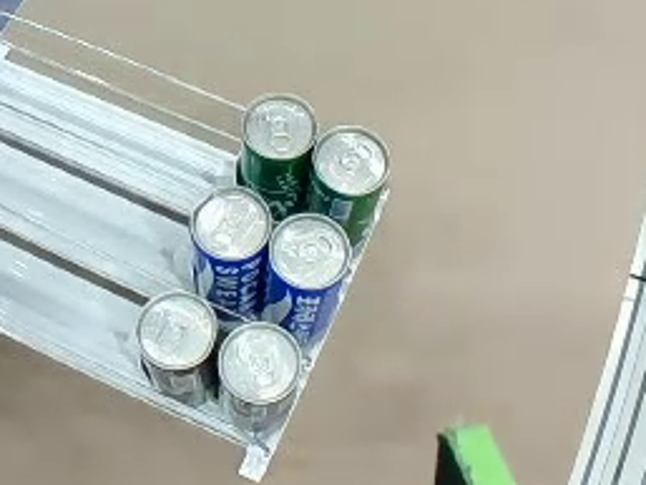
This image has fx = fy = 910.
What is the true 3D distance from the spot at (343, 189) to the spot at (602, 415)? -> Around 412 mm.
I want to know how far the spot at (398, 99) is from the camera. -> Somewhere near 784 mm.
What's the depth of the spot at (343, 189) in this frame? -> I'd say 586 mm.
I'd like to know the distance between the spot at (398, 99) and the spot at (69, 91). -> Around 286 mm, point to point.
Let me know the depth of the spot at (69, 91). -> Looks like 748 mm.
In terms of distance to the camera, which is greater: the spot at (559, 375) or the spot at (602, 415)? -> That would be the spot at (602, 415).
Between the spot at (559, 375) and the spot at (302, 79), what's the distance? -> It's about 332 mm.
